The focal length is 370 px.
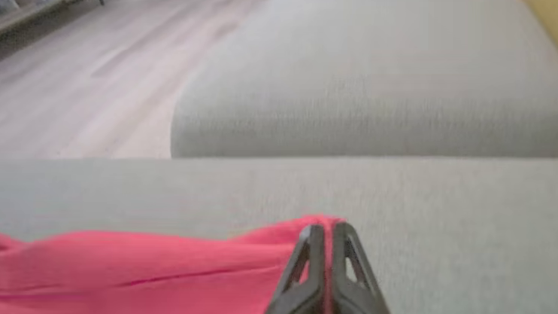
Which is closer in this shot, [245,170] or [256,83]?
[245,170]

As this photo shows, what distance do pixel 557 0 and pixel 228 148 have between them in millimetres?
610

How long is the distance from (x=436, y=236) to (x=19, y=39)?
2946 mm

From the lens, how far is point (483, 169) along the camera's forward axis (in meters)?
0.281

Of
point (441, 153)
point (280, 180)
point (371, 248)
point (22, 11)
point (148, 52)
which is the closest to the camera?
point (371, 248)

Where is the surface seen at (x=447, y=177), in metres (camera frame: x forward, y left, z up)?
(0.274, -0.131, -0.015)

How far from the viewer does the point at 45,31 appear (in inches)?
100.23

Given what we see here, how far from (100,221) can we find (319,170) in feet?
0.570

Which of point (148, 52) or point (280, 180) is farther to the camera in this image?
point (148, 52)

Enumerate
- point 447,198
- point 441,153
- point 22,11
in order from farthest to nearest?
point 22,11 → point 441,153 → point 447,198

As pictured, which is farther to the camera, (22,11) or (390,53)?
(22,11)

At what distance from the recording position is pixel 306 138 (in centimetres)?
45.8

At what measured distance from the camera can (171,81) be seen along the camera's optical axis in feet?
5.045

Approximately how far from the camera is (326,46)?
54.8 cm

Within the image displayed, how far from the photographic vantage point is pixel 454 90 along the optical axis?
0.419 metres

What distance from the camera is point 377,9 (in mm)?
628

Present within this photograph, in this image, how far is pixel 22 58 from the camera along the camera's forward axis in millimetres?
2161

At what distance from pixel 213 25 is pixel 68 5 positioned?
5.341ft

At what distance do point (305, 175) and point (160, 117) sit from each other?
1091 mm

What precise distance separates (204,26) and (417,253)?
202.8 centimetres

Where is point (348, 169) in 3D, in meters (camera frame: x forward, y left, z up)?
(0.302, -0.057, -0.010)

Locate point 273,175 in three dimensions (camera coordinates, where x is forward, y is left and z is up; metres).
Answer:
(0.312, 0.004, -0.015)

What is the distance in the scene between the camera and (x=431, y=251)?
20.8cm
